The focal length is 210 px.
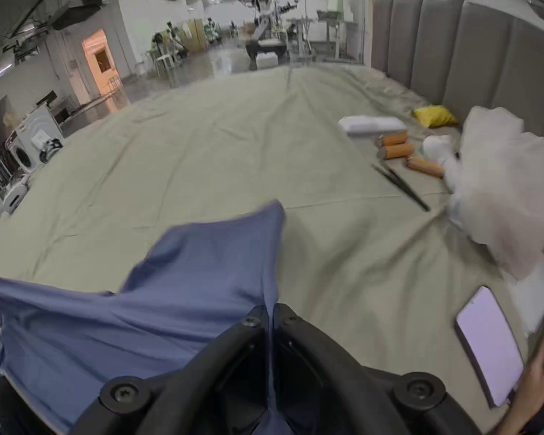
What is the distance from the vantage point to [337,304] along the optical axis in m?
0.192

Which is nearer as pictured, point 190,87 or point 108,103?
point 190,87

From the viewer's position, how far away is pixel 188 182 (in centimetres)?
32.4

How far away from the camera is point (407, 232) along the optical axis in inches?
8.99

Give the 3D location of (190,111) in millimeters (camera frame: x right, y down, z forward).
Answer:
(-236, -305, 522)

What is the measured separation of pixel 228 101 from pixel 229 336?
1.978 ft

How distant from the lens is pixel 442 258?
0.200 metres

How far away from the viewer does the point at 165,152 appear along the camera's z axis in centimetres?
39.9

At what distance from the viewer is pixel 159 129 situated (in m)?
0.482

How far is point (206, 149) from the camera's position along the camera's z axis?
378mm

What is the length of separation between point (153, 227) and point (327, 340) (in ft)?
0.939

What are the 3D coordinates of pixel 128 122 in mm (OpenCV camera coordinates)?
(-530, -352, 596)

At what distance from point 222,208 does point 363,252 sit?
7.56 inches

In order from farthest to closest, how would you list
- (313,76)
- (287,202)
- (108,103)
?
(108,103) → (313,76) → (287,202)

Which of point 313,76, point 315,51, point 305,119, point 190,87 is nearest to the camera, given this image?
point 305,119

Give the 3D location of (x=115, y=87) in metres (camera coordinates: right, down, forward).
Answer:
(-4.813, -3.990, 4.335)

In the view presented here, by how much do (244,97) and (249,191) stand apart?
0.393 m

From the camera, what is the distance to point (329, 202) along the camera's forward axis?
269 mm

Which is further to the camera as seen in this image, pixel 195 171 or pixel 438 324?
pixel 195 171

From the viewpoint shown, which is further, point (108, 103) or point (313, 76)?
point (108, 103)

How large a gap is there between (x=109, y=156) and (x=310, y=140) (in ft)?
1.739

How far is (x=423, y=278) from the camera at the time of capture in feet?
0.629

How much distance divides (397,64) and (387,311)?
782 mm
